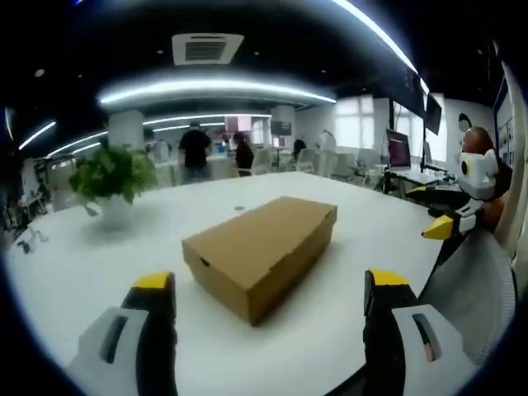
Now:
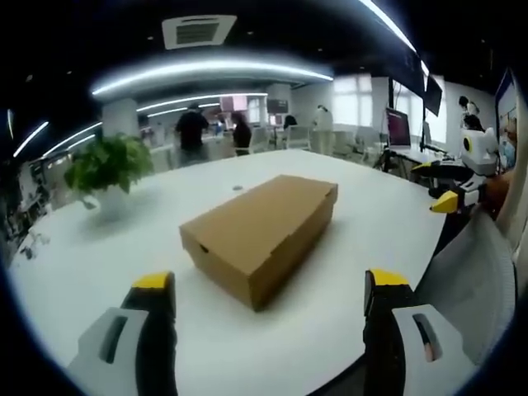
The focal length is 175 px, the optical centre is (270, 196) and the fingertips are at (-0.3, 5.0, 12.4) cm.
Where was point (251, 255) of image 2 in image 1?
[251, 270]
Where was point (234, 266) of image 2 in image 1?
[234, 280]
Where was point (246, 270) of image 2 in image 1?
[245, 284]
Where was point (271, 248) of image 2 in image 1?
[269, 265]
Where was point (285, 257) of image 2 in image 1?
[284, 275]
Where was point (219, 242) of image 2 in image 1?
[220, 257]
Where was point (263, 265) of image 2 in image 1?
[262, 280]
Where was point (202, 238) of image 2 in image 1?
[203, 253]
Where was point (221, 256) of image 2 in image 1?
[221, 270]
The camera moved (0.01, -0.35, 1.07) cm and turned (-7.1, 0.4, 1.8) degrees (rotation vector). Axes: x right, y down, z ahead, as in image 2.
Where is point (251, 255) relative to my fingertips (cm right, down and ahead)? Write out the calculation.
Same point in image 1: (251, 270)
Lens distortion: small
With the camera's turn undone = (251, 270) rotated by (7.1, -0.4, -1.8) degrees = (253, 246)
Parallax in y = 246 − 255 = -9 px, too small to triangulate
Depth by eye ≈ 19.1 cm
Right of the camera ≈ -2.1 cm
Down from the camera ≈ 6.7 cm
Offset = (right, down, depth) − fingertips = (-2.1, 6.7, 19.1) − (-0.3, 5.0, 12.4) = (-1.8, 1.7, 6.7) cm
Is that point where the fingertips would close? no
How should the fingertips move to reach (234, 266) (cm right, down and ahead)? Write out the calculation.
Same point in image 1: (234, 280)
Lens distortion: too large to triangulate
Depth by eye ≈ 17.6 cm
Right of the camera ≈ -3.9 cm
Down from the camera ≈ 7.5 cm
Offset = (right, down, depth) − fingertips = (-3.9, 7.5, 17.6) − (-0.3, 5.0, 12.4) = (-3.6, 2.5, 5.2) cm
Is that point where the fingertips would close? no
